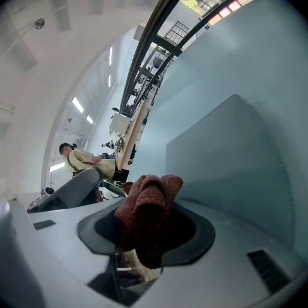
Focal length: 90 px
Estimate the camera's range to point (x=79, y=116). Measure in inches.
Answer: 141.1
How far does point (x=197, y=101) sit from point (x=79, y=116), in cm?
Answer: 550.5
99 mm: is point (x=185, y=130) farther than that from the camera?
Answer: yes
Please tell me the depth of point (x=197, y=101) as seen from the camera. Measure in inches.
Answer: 6.5
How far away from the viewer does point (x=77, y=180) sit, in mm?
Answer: 89
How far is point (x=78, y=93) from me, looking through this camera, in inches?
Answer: 105.9
